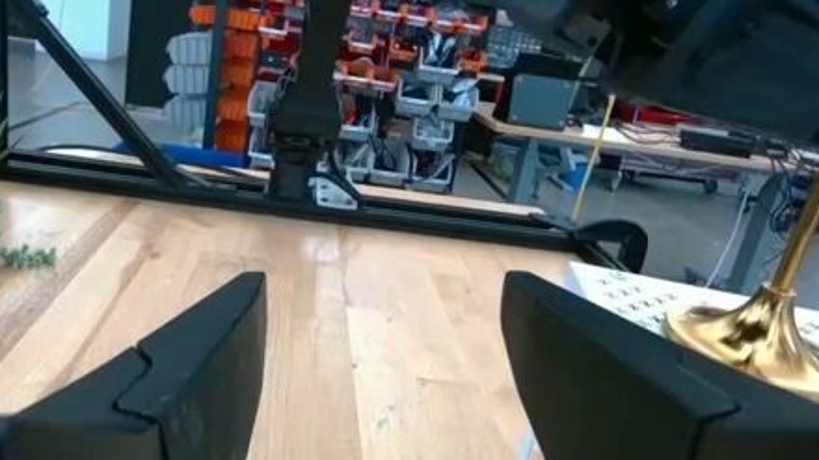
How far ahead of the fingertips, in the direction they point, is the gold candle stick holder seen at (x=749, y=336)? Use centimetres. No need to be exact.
About 12 cm.
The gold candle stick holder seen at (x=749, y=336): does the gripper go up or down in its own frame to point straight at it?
Down.
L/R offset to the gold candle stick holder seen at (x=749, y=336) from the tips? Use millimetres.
166 mm to the right.
